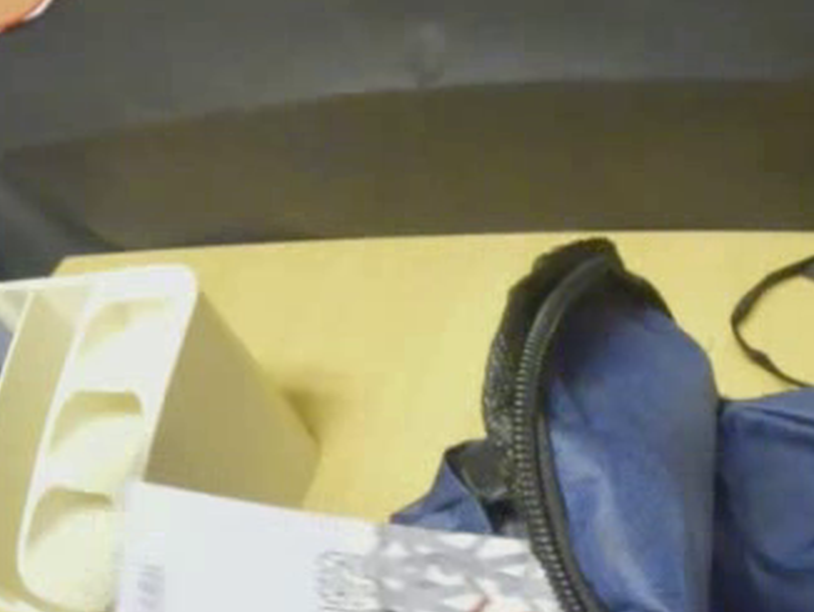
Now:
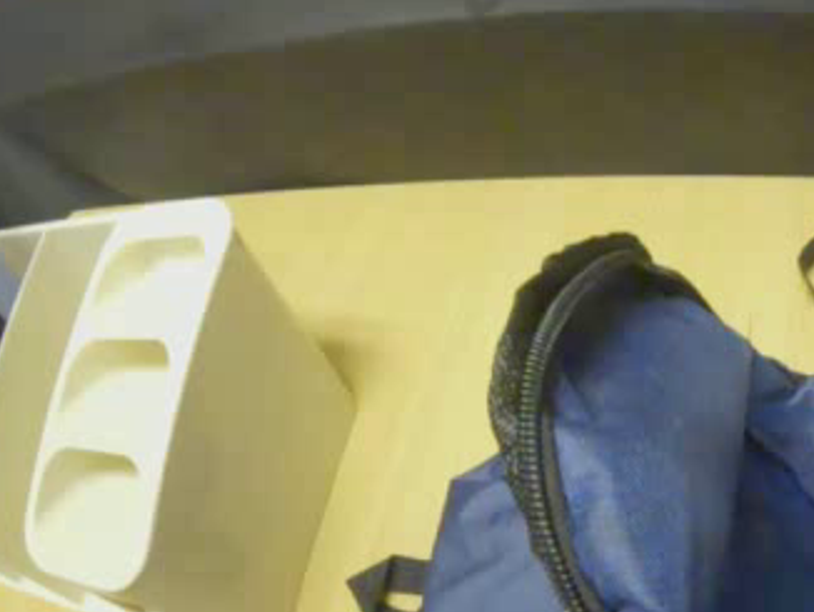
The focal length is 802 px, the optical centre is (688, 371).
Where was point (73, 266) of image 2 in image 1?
[59, 321]
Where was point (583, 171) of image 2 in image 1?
[529, 227]
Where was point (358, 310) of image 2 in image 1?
[321, 361]
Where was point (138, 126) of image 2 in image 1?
[122, 178]
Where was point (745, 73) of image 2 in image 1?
[674, 134]
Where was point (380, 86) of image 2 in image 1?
[340, 147]
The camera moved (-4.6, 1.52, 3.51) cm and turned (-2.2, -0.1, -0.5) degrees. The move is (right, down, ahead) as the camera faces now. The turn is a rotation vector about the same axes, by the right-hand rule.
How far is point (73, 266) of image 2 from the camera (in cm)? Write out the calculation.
Match in image 1: (59, 321)
Lens distortion: too large to triangulate
Estimated depth ≈ 41.3 cm
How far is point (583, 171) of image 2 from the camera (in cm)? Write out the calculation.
Match in image 1: (529, 227)
Lens distortion: too large to triangulate
Estimated depth ≈ 62.6 cm
